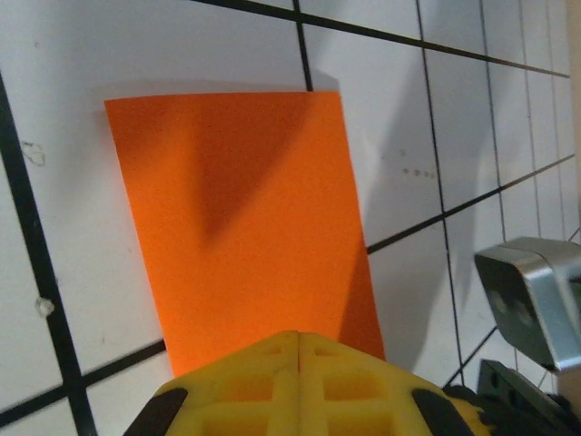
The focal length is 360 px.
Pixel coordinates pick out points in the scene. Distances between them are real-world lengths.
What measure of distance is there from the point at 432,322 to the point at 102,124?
0.629 ft

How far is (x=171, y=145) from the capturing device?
102 millimetres

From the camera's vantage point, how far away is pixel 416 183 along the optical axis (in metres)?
0.195

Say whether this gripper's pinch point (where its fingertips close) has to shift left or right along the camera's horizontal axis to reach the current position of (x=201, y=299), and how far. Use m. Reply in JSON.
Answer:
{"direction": "left", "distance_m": 0.027}

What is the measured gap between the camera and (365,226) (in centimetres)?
16.4

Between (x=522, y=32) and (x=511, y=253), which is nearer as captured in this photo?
(x=511, y=253)

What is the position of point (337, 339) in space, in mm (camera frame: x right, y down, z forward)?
(20, 49, 149)

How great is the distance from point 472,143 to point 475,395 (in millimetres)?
166

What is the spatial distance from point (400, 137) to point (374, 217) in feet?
0.157

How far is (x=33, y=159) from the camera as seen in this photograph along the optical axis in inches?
3.21

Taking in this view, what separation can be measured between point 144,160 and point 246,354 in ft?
0.188

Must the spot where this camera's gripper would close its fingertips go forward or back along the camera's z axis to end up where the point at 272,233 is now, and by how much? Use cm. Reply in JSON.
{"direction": "forward", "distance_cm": 3.3}

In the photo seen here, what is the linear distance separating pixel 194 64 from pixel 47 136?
0.154ft

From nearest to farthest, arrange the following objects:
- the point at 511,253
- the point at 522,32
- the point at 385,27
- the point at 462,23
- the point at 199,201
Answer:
the point at 199,201, the point at 511,253, the point at 385,27, the point at 462,23, the point at 522,32

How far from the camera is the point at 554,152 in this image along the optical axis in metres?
0.400

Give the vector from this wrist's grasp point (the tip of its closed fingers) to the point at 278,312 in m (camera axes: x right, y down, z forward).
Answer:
(-0.005, -0.002, 0.034)

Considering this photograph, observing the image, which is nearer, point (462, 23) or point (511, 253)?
point (511, 253)

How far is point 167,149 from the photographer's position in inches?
3.97

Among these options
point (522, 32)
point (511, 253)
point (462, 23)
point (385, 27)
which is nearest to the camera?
point (511, 253)

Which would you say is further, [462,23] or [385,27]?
[462,23]

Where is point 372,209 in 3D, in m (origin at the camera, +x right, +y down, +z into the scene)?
(0.039, -0.005, 0.168)

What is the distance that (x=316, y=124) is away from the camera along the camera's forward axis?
0.142m

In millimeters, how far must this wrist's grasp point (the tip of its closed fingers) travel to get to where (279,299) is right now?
35

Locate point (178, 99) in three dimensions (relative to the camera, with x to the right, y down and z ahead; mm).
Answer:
(-32, -35, 103)

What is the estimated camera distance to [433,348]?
0.205 m

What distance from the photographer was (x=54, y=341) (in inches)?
3.29

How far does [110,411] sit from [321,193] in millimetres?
99
